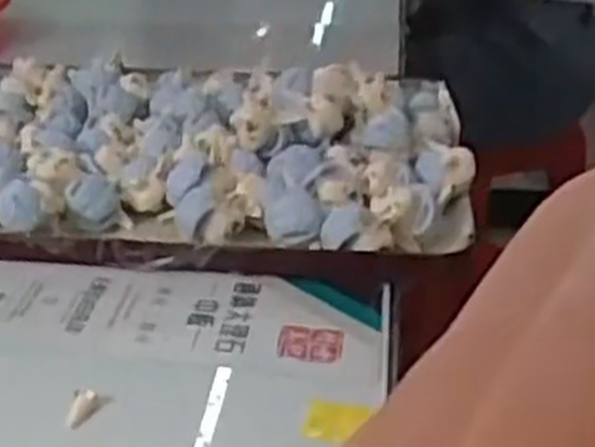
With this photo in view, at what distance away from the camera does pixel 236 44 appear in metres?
0.842

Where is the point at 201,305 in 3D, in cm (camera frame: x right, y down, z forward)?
(-3.7, 3.1, 37.9)

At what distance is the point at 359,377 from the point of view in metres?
0.341

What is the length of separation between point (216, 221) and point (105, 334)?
0.233 ft

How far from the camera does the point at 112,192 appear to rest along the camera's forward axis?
423 mm

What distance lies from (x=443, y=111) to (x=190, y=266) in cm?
18.0

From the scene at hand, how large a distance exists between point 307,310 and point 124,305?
70 millimetres

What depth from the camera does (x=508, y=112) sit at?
1.284 m

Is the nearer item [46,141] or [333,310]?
[333,310]

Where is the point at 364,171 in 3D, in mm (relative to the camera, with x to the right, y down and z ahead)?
(28, -22, 442)

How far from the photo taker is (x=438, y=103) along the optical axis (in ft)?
1.724

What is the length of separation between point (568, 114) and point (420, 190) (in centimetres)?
100.8

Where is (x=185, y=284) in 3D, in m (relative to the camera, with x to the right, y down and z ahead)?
(-0.045, 0.024, 0.394)

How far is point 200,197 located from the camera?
406 mm

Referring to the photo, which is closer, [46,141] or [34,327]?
[34,327]

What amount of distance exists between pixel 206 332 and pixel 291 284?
0.049m

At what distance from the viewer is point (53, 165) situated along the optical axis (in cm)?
42.8

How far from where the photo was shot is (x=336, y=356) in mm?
352

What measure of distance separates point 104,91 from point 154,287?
16.3 centimetres

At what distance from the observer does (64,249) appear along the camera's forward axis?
1.307 feet
